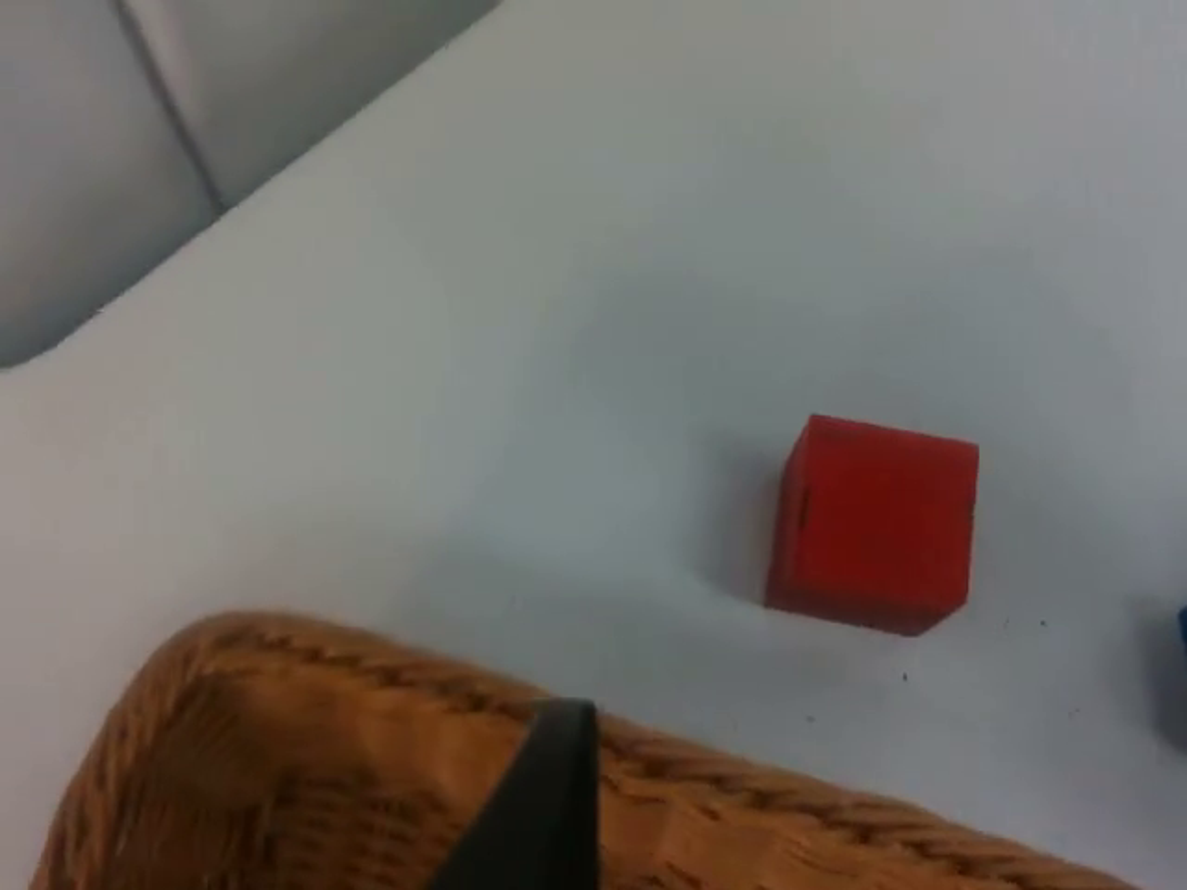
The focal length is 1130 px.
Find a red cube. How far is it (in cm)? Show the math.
Location: (876, 499)
Opposite edges: (858, 623), (894, 430)
Size in pixels = √((894 − 858)² + (623 − 430)²) = 196 px
Physical size ≈ 6.0 cm
Distance from the camera = focal length × physical size ÷ size in pixels = 1130 × 6.0 ÷ 196 = 34.6 cm
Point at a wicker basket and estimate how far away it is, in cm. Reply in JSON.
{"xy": [279, 751], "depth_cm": 32.1}
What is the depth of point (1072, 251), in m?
0.411
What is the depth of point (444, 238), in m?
0.407
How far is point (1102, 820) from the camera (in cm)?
34.1
